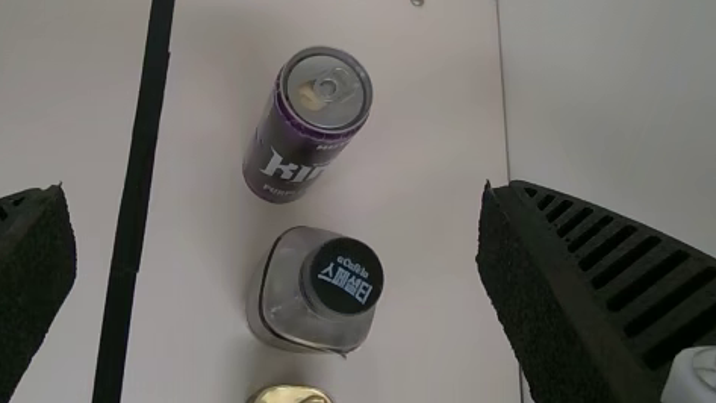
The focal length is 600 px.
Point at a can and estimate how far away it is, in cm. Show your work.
Position in the image: (320, 103)
Edges: (267, 107), (344, 145)
Size in the image = √((344 - 267)² + (145 - 107)²) = 86 px
Physical size ≈ 5.1 cm
Depth = focal length · physical size / size in the image = 600 · 5.1 / 86 = 35.6 cm
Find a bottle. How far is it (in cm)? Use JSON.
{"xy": [320, 281], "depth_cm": 28.9}
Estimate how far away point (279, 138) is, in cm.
35.6
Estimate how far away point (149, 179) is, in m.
0.449
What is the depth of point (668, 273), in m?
0.077
